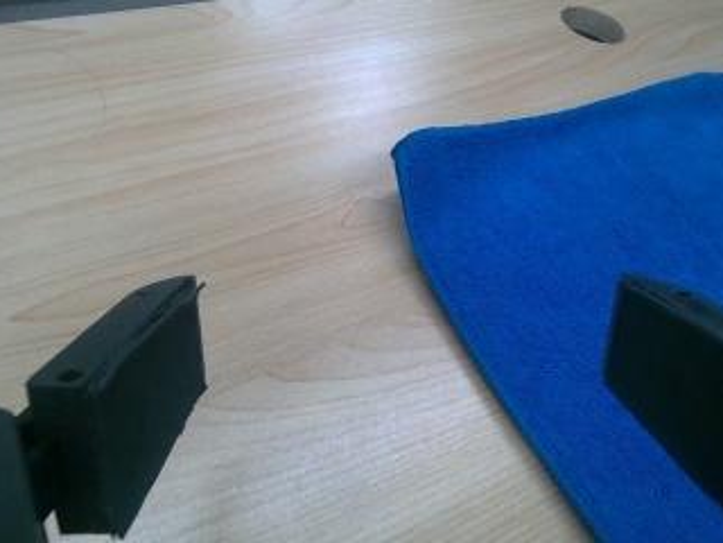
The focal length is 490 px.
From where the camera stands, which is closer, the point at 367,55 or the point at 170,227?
the point at 170,227

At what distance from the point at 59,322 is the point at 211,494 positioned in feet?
0.262

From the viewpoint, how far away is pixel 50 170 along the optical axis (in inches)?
7.99

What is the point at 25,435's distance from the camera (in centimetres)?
6.3

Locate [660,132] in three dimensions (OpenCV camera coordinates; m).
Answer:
(0.176, -0.082, 0.290)

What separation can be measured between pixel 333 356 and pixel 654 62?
0.324 meters

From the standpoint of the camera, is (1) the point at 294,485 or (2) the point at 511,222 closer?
(1) the point at 294,485

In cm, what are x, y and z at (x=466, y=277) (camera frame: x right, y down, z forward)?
(4.4, 0.2, 20.5)

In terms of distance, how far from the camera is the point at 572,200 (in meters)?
0.244

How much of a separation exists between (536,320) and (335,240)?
88 millimetres

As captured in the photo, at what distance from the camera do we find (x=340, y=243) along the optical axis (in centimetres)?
20.7

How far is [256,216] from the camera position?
0.208 m

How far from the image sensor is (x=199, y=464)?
14.9 centimetres

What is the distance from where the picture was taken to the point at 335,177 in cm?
22.8

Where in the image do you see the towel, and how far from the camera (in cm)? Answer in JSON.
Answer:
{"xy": [649, 259], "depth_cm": 23.1}

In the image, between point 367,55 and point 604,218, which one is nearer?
point 604,218

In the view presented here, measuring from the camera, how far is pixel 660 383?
84mm

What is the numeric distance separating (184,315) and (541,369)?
0.145 meters
